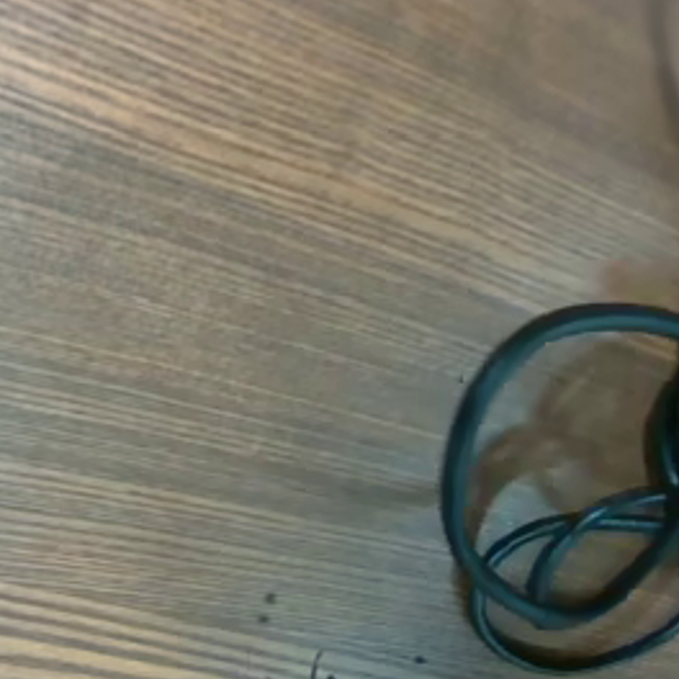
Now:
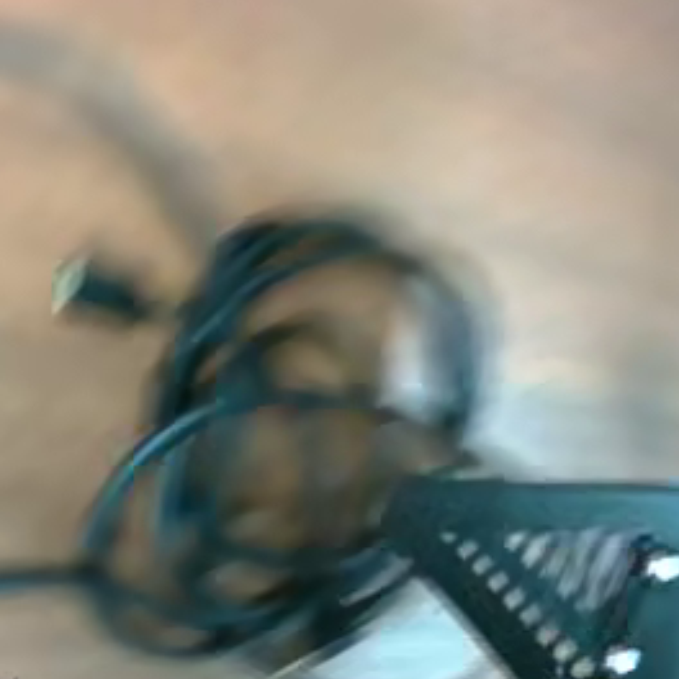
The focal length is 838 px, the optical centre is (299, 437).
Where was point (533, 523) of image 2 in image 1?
moved
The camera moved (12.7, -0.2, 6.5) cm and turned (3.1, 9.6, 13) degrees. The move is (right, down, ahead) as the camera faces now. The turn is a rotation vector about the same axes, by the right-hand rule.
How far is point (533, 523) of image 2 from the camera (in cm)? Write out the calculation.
Match in image 1: it moved, so can't triangulate
Depth ≈ 18.0 cm
